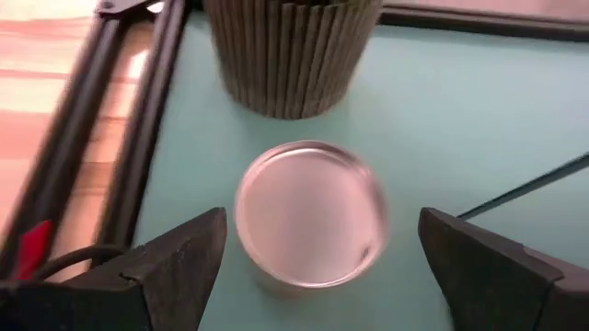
**does the upright can at (308, 213) exceed 60 mm in distance from the camera
(Y/N)**
Y

**Guess how far the spot at pixel (339, 192) is from the lens.**
142 mm

**how far between the spot at pixel (428, 85) and the upright can at (308, 213)**
233 mm

**Is the spot at pixel (81, 85) in excess of 140 mm from the lens? (Y/N)**
Y

**Tell me the distance between the camera and the spot at pixel (337, 264).**
127 mm

**I want to know how far the spot at pixel (428, 85) is from the camera.**
300 mm

**From this vantage point, how far off is the spot at pixel (248, 213)?**
131 mm

